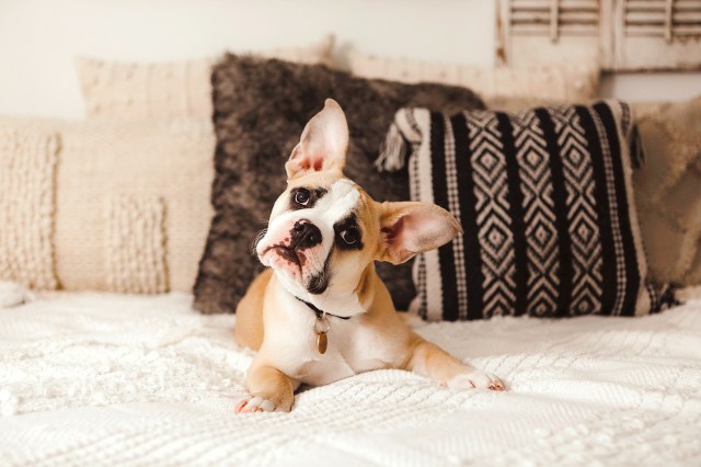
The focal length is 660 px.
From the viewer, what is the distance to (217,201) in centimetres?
166

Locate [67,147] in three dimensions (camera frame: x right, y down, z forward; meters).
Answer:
(-0.77, -0.23, 1.79)

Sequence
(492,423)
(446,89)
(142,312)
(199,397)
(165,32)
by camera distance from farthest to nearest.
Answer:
1. (165,32)
2. (446,89)
3. (142,312)
4. (199,397)
5. (492,423)

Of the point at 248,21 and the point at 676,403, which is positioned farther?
the point at 248,21

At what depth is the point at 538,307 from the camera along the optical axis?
1570 mm

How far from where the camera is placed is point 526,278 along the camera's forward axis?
1.55m

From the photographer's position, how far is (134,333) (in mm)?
1382

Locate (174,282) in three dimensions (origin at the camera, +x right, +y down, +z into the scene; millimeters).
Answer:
(-469, 130, 1762)

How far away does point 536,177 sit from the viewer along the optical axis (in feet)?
5.18

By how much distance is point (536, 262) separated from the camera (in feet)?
5.07

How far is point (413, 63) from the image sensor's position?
2125 mm

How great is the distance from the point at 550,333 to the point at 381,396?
562mm

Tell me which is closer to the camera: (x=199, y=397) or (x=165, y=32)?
(x=199, y=397)

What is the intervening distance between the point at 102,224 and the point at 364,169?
28.0 inches

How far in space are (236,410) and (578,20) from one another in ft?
5.89

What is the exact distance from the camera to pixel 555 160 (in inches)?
62.8

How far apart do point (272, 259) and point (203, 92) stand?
1072mm

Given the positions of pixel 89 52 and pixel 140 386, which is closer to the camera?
pixel 140 386

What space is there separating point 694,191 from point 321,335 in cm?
118

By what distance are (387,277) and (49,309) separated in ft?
2.64

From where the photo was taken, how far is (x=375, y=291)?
1.31 m

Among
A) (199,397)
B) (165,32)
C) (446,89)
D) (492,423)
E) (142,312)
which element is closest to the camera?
(492,423)

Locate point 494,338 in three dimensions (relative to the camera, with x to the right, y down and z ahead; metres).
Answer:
(0.31, 0.22, 1.41)
